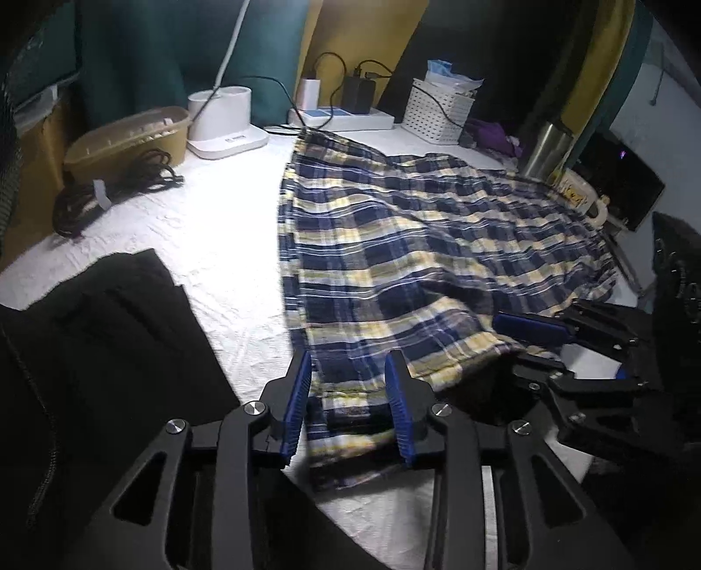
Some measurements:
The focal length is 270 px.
the point at (418, 443) depth from viewpoint = 0.066 m
camera-to-point at (277, 150) distance = 0.304 m
farther item, the point at (437, 194) vs the point at (250, 343) = The point at (437, 194)
lens-to-point at (379, 175) distance = 0.284 m
